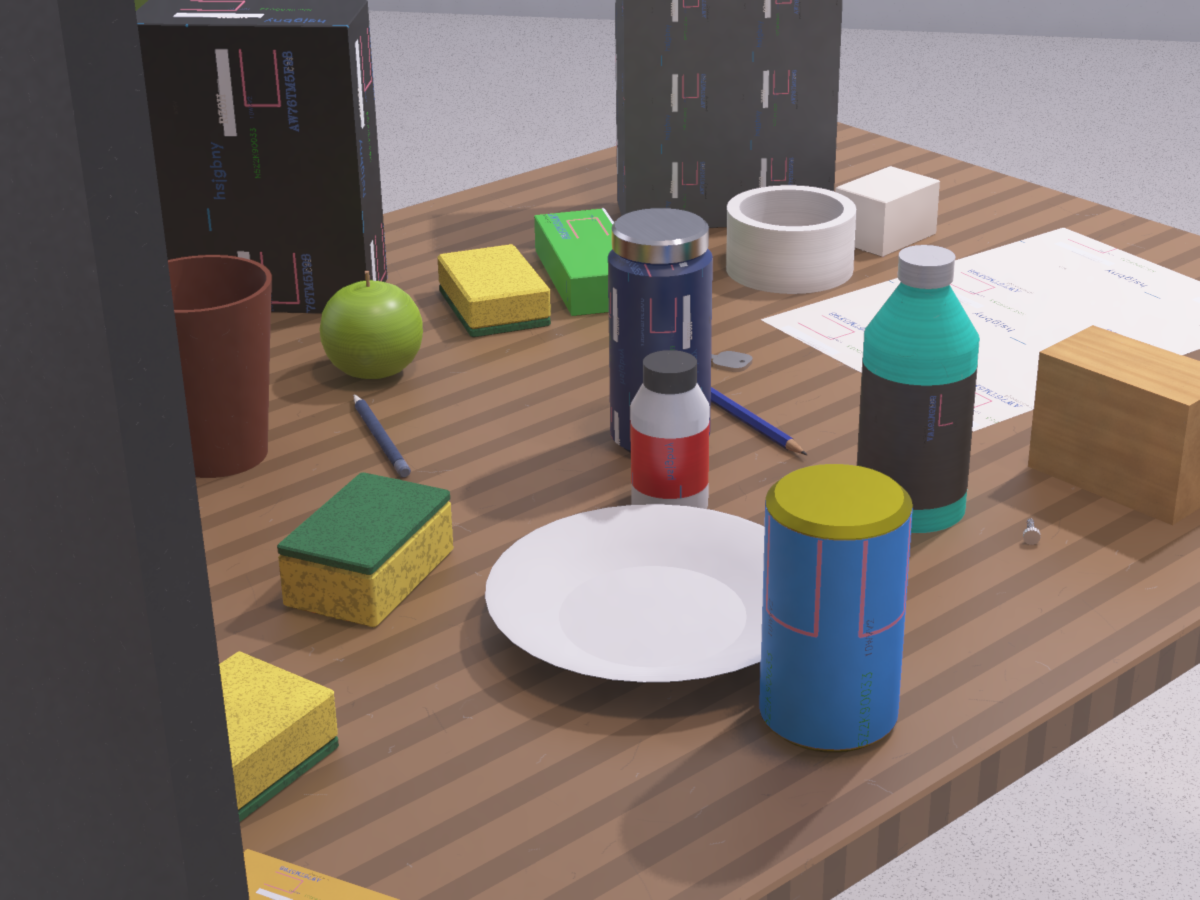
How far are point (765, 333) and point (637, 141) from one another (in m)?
0.224

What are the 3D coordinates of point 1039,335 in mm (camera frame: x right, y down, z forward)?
(299, -78, 1311)

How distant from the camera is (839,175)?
160.1 centimetres

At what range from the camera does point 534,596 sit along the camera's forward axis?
3.302 ft

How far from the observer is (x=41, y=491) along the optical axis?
1.890 ft

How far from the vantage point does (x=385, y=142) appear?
3857mm

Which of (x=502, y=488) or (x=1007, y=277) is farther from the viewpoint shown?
(x=1007, y=277)

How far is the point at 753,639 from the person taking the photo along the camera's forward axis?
97.0 centimetres

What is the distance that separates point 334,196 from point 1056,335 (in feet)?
1.645

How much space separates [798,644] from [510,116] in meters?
3.226

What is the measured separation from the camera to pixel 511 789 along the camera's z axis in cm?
88.0

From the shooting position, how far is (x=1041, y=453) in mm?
1135

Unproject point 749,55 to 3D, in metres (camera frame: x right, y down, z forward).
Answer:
(0.111, -0.294, 1.437)

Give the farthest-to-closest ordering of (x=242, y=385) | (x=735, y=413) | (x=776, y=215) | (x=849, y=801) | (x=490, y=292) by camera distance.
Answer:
1. (x=776, y=215)
2. (x=490, y=292)
3. (x=735, y=413)
4. (x=242, y=385)
5. (x=849, y=801)

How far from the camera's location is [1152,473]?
3.544 feet

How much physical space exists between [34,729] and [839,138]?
3.821 ft

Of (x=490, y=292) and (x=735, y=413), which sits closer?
(x=735, y=413)
